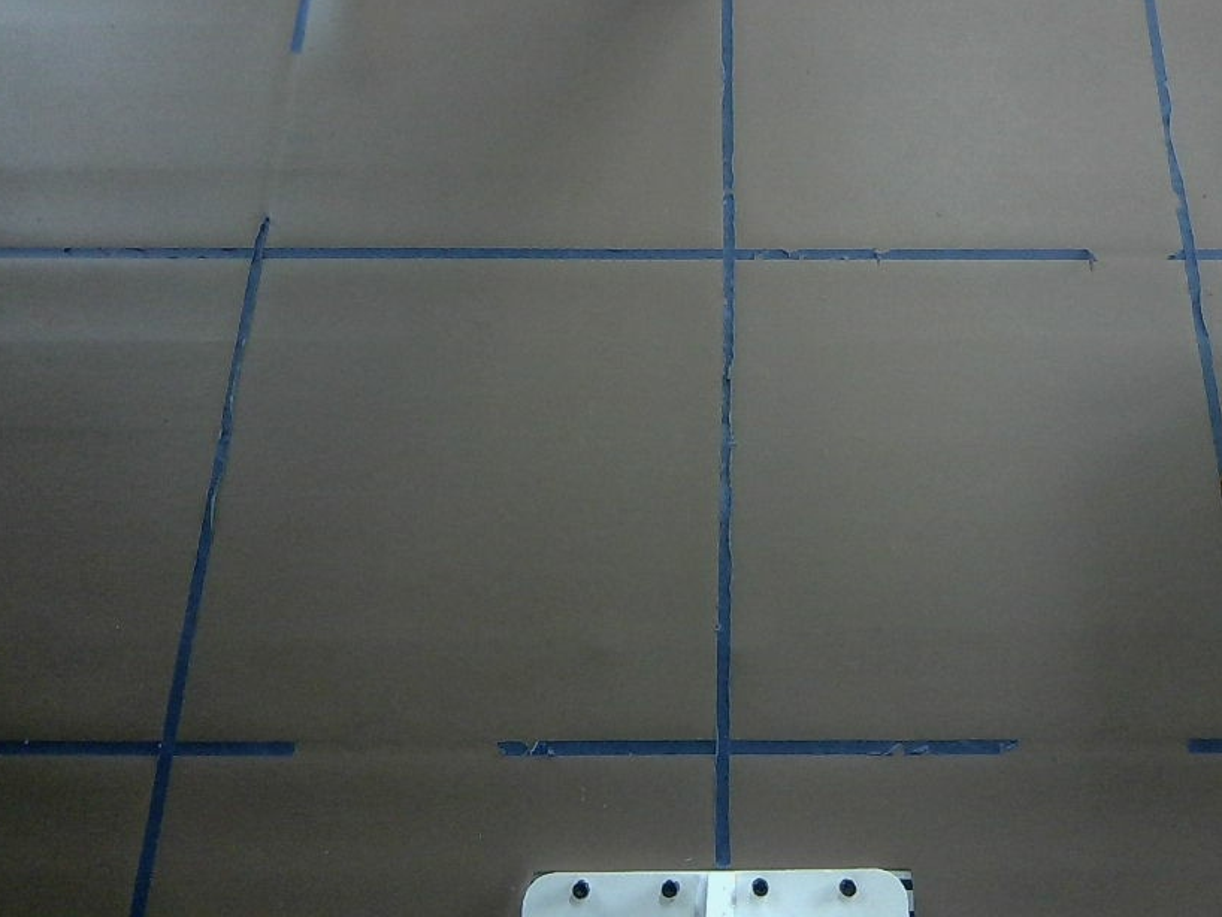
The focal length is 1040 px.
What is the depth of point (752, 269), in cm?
89.5
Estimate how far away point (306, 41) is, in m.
0.975
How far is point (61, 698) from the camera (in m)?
0.763
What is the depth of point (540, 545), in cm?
80.9
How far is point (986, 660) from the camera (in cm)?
78.5
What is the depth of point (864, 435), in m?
0.845
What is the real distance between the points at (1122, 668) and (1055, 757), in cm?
8.6
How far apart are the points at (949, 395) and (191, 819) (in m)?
0.641
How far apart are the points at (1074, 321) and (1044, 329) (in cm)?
2.7
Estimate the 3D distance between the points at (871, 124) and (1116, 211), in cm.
22.9
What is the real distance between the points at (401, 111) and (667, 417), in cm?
38.0
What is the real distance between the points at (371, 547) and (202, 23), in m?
0.544
